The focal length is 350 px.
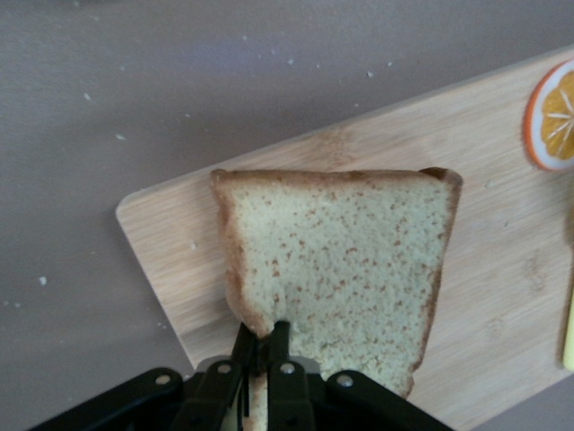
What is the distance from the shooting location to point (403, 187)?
0.497 feet

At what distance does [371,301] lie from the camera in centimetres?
16.0

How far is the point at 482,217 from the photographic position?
0.636ft

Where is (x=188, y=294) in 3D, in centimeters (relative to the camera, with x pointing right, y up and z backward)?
(-4.6, -3.6, -16.0)

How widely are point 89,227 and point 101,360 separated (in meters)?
0.070

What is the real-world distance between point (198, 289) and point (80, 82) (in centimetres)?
9.9

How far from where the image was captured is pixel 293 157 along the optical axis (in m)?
0.156

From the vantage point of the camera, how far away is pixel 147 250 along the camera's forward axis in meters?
0.149

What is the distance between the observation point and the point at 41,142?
0.454 feet

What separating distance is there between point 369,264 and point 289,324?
0.045 m

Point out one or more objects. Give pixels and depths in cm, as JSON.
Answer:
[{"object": "wooden cutting board", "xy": [502, 296], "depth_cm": 21.8}]

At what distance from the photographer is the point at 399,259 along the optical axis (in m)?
0.158

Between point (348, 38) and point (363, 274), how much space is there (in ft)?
0.355

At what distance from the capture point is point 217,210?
0.502 ft

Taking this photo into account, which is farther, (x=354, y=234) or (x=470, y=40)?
(x=470, y=40)

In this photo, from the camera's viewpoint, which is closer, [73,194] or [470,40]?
[73,194]

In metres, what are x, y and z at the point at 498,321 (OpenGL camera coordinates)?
(0.136, -0.068, -0.224)
